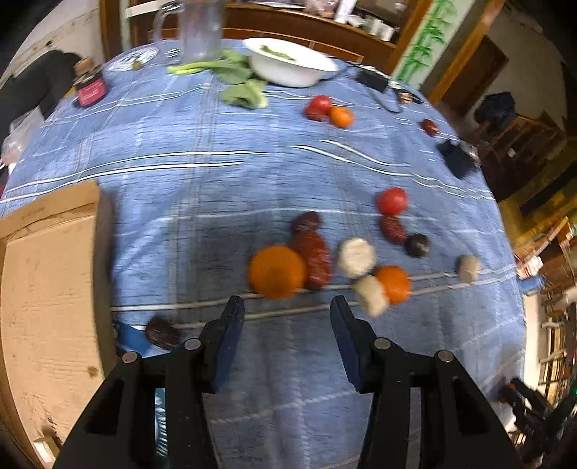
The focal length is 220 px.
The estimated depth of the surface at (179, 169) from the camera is 18.4 centimetres.
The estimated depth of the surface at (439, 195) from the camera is 26.3 centimetres.
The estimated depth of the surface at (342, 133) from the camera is 25.6 centimetres.
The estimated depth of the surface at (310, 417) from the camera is 12.5 centimetres.
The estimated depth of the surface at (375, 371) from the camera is 6.3 centimetres.
